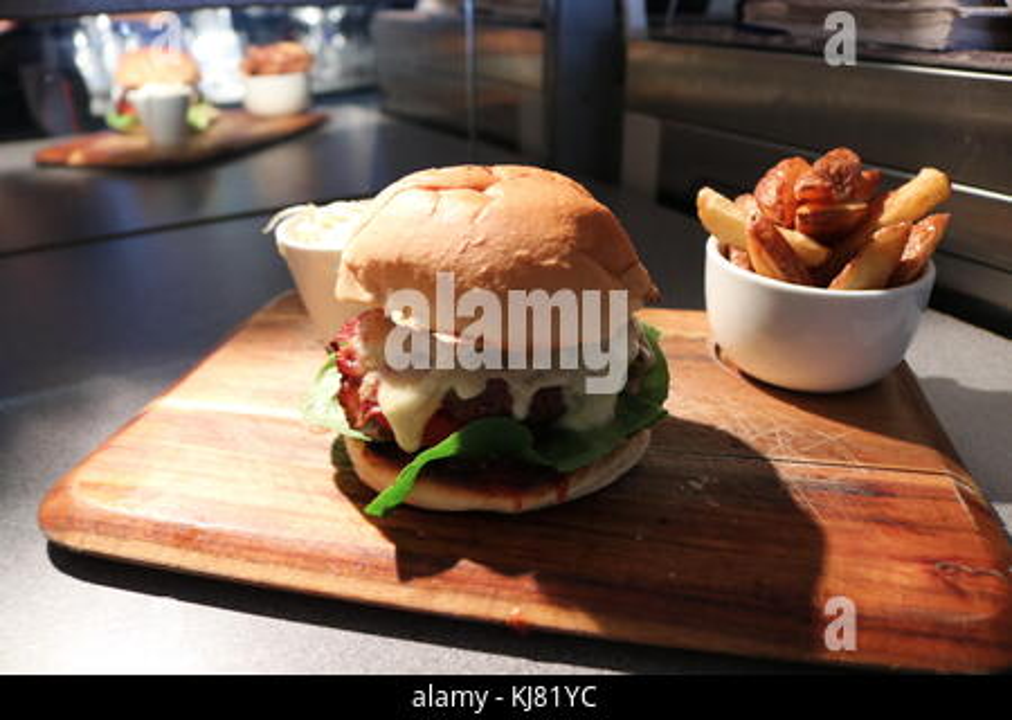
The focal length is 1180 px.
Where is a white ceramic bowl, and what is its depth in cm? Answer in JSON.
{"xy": [810, 327], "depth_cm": 47.3}
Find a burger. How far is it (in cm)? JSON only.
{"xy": [504, 394], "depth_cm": 41.2}
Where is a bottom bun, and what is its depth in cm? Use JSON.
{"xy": [495, 480], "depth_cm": 41.7}
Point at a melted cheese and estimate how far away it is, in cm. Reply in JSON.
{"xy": [466, 385], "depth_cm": 40.8}
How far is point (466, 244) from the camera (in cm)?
39.7
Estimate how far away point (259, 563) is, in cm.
39.9
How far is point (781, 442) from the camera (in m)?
0.466
